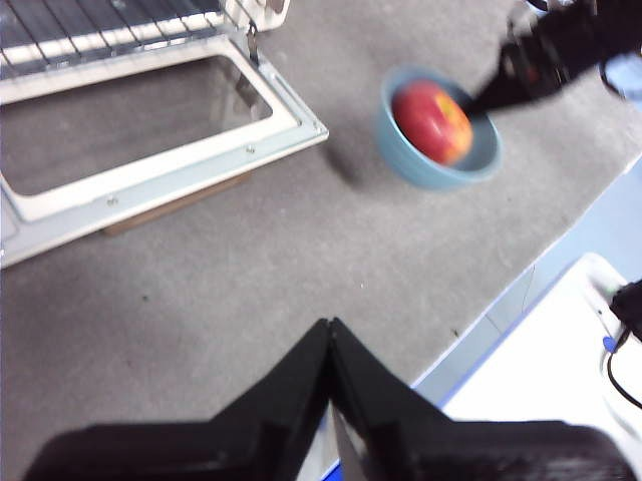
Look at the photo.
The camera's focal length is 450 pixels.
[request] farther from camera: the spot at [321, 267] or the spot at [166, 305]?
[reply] the spot at [321, 267]
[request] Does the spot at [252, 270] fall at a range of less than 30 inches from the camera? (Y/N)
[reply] Y
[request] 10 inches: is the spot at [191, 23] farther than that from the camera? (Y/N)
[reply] Y
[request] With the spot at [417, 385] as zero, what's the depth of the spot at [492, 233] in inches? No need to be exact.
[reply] 5 inches
